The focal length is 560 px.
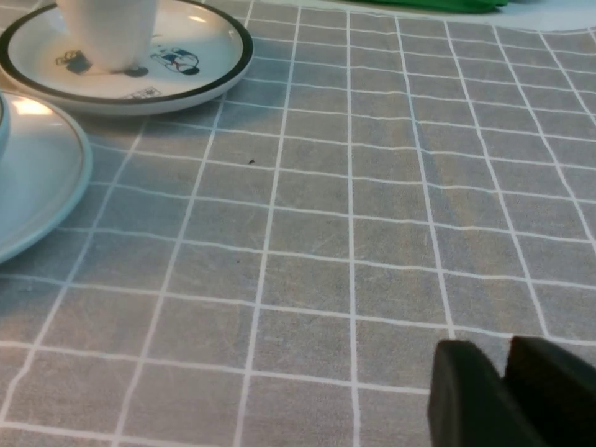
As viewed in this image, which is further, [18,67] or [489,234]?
[18,67]

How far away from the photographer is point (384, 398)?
25.7 cm

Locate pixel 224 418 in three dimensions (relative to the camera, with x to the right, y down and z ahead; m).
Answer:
(-0.032, 0.084, 0.242)

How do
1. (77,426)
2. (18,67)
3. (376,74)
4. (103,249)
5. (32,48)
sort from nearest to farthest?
(77,426), (103,249), (18,67), (32,48), (376,74)

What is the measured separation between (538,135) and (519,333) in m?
0.205

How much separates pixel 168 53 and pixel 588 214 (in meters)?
0.338

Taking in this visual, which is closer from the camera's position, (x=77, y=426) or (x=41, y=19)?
(x=77, y=426)

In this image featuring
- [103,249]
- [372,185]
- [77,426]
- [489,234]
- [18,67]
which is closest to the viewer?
[77,426]

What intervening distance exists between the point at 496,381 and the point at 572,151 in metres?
0.388

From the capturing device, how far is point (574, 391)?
0.087m

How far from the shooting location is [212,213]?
13.31 inches

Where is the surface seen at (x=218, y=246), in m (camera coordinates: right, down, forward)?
(-0.045, 0.013, 0.318)

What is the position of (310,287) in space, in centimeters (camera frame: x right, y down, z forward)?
(0.6, 3.5, 30.2)

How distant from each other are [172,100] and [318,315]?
192 mm

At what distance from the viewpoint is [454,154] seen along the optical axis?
410 millimetres

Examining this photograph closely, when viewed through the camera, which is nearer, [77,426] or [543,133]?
[77,426]

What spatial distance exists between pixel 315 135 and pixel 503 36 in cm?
27.9

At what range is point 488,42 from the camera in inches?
21.98

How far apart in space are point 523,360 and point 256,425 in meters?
0.167

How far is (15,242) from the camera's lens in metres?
0.277

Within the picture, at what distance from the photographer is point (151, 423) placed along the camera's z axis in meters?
0.237

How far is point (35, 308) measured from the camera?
274mm

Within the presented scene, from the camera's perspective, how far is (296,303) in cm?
29.3
